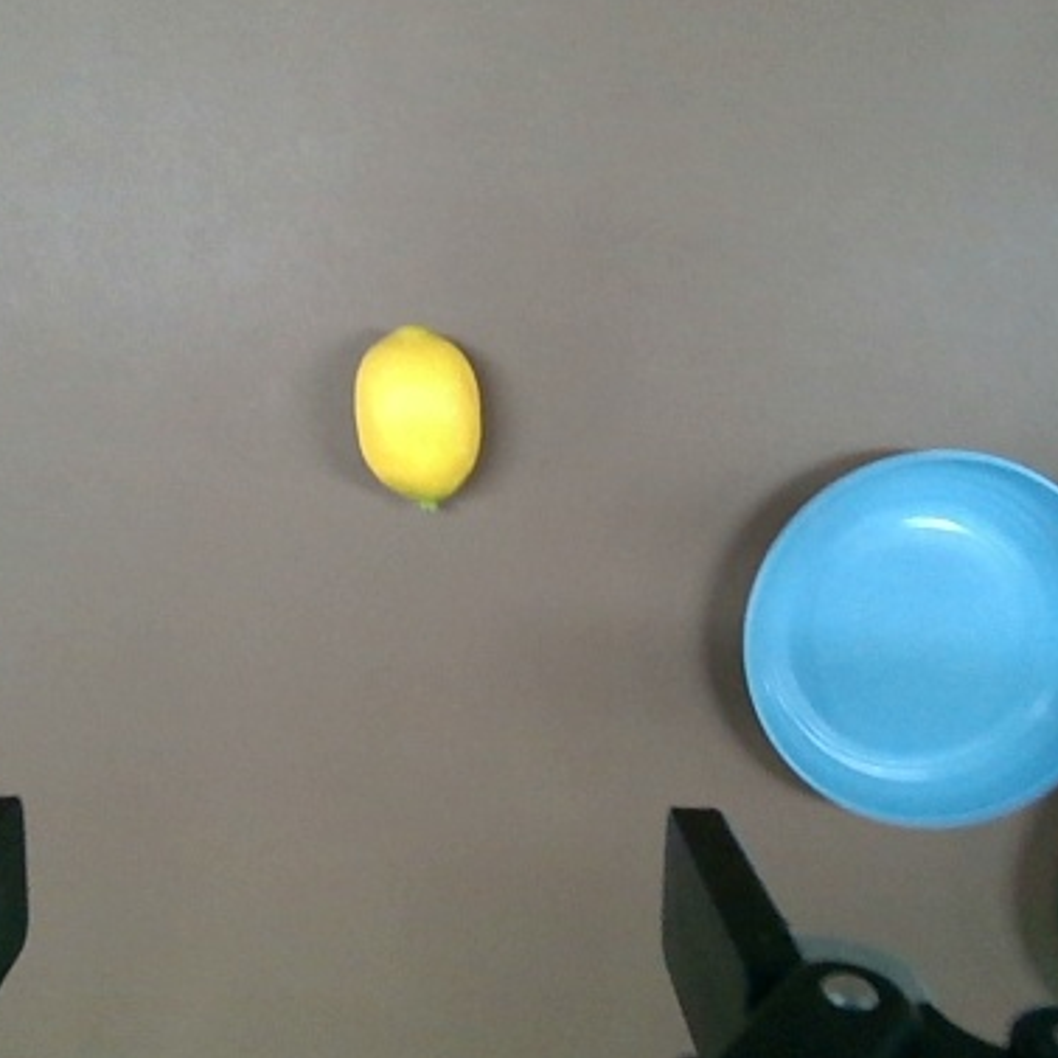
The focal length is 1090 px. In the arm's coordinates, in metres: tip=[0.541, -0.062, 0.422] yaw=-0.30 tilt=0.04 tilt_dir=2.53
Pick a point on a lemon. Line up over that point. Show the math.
Lemon: at (419, 413)
Spot straight below the gripper: (431, 508)
Error right in the image ≈ -0.003 m
Error up in the image ≈ 0.053 m
Image right, in the arm's axes = (cos(yaw), sin(yaw)) = (cos(-0.30), sin(-0.30)) = (0.955, -0.296)
Image up, in the arm's axes = (-sin(yaw), cos(yaw)) = (0.296, 0.955)
Move = error right · image right + error up · image up = -0.003 · (0.955, -0.296) + 0.053 · (0.296, 0.955) = (0.013, 0.052) m
Goal = tip + move = (0.541, -0.062) + (0.013, 0.052) = (0.554, -0.010) m
Length of the move = √(0.013² + 0.052²) = 0.054 m
Lined up to begin with (within 0.02 m)? 0.054 ≥ 0.02, so no
